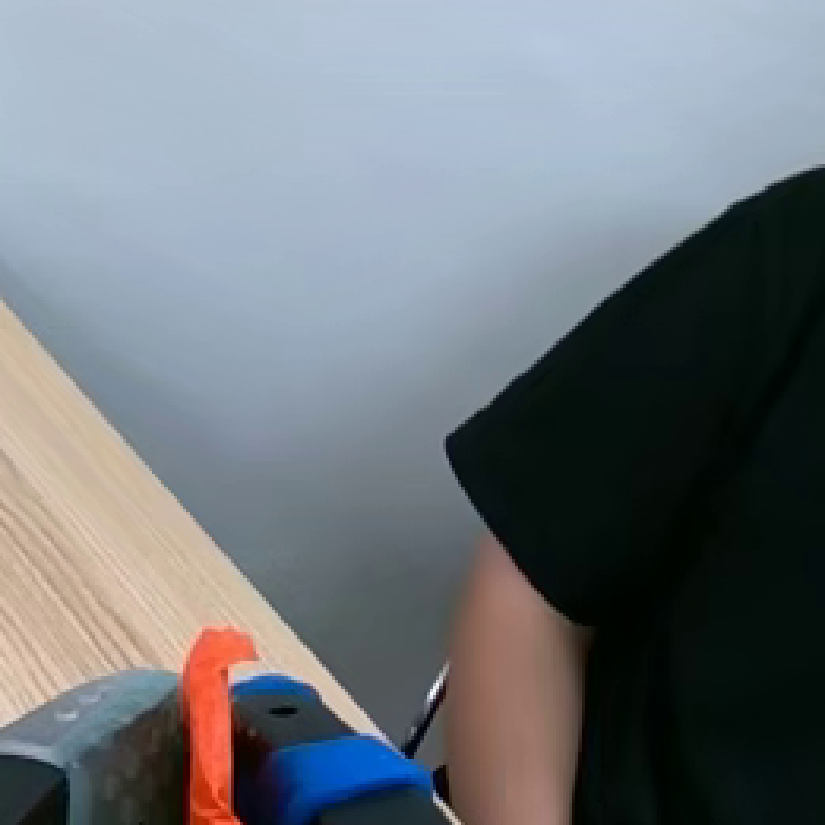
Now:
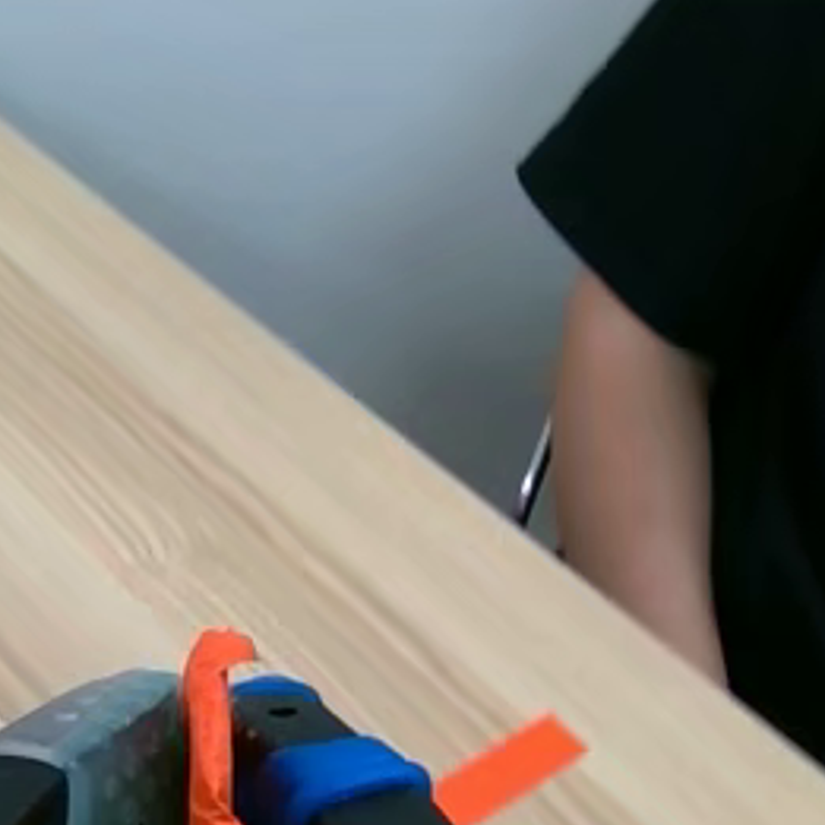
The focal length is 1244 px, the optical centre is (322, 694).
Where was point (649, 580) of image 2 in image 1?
[517, 815]
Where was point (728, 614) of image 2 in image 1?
out of view
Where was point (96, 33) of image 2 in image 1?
[105, 243]
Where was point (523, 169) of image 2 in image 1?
[450, 440]
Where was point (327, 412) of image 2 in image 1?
[259, 636]
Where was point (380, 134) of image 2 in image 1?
[343, 368]
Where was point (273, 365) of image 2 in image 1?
[218, 584]
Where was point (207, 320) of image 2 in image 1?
[166, 533]
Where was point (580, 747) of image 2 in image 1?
out of view
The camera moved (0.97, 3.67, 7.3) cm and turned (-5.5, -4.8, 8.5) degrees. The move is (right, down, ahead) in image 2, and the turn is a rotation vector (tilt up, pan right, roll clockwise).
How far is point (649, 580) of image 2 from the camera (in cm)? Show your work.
Match in image 1: (517, 815)
Lens distortion: small
Corrected for the turn = (517, 815) rotated by (5.5, 4.8, -8.5) degrees = (631, 658)
Parallax in y = 658 - 580 = 78 px
Pixels from centre = 658 - 694 = -36 px
Depth = (focal length × move down - pixels from centre × move ahead) / parallax = (1244 × 3.67 - (-36) × 7.3) / 78 = (4565.48 - (-262.8)) / 78 = 4828.28 / 78 = 61.9 cm
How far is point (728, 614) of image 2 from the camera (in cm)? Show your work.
Match in image 1: out of view, so can't triangulate
Estimated depth ≈ 63.1 cm
